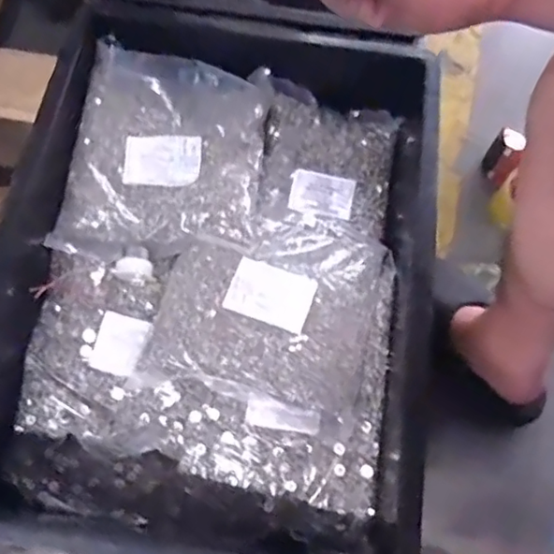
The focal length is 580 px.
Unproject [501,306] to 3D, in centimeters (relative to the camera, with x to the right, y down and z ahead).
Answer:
(21.9, 2.9, 56.7)

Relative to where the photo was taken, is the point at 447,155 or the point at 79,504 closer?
the point at 79,504

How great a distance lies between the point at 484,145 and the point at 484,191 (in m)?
0.07

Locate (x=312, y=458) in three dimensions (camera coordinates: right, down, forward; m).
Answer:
(0.028, 0.145, 0.459)

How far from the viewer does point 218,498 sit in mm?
467

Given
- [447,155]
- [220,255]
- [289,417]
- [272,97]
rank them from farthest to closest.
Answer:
[447,155]
[272,97]
[220,255]
[289,417]

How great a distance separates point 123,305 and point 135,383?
0.07 m

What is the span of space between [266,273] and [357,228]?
114mm

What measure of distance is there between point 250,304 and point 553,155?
0.25 meters

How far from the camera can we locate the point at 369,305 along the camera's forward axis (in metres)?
0.50

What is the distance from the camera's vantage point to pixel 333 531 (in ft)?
1.47

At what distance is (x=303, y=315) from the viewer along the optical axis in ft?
1.59

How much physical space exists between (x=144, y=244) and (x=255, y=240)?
0.331 feet

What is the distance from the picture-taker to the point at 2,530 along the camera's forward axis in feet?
1.22

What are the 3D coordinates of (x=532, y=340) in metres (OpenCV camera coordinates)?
(0.258, 0.064, 0.585)

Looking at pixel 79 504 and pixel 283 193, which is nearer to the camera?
pixel 79 504

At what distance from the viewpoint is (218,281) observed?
495mm

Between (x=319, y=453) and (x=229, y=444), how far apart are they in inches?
2.89

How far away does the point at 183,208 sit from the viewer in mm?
520

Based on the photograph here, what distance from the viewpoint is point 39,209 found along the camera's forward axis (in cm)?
51.2

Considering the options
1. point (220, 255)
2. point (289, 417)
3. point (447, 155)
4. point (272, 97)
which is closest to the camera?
point (289, 417)

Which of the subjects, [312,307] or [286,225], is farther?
[286,225]

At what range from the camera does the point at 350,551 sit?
44.4 centimetres
